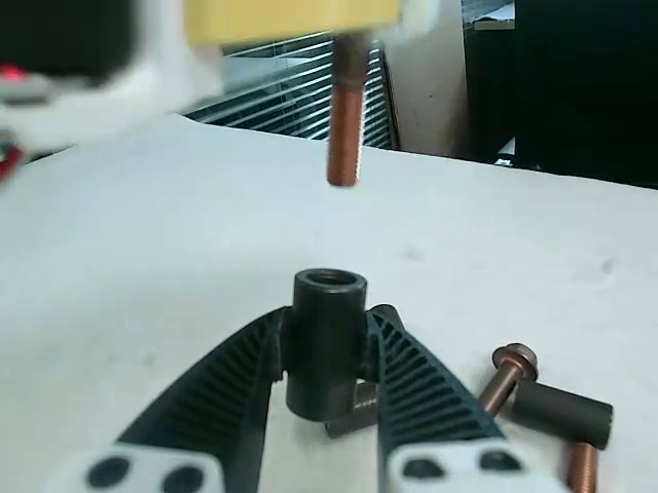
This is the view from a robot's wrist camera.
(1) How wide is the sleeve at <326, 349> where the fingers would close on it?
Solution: 0.022 meters
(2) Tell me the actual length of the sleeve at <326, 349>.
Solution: 0.040 meters
